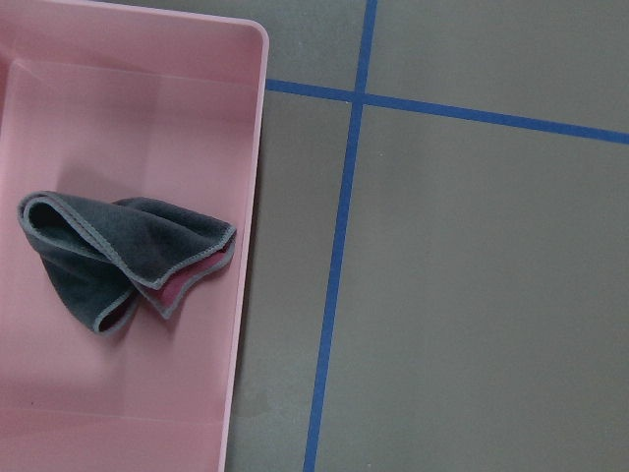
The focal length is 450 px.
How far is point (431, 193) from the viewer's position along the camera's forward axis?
41.9 cm

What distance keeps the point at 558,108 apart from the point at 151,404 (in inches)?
18.11

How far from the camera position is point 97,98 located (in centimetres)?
40.1

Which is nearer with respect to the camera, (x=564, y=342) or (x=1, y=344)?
(x=1, y=344)

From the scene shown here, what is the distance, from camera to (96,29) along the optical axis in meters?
0.34

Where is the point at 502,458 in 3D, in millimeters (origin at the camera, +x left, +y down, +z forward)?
(-172, 206, 417)

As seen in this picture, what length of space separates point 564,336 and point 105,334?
1.343 feet

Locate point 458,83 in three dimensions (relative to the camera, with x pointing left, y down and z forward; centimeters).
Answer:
(-13.3, -14.1, 42.2)

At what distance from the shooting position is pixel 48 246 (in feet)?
1.11

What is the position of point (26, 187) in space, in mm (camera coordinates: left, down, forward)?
(254, -41, 397)

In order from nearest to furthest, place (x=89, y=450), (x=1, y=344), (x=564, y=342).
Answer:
(x=89, y=450) → (x=1, y=344) → (x=564, y=342)

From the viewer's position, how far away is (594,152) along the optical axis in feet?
1.40

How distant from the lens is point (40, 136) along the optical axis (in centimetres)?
39.8

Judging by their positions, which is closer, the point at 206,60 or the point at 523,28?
the point at 206,60

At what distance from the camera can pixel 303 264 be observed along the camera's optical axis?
0.41 meters

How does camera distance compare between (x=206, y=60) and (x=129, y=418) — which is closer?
(x=206, y=60)

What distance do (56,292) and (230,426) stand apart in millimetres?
189

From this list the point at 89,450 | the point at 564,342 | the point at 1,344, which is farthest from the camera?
the point at 564,342

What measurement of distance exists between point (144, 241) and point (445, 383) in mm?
291

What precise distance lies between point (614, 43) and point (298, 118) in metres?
0.31

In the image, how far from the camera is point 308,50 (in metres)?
0.41

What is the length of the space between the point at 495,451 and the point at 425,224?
0.22 m

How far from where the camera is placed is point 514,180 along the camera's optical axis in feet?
1.39
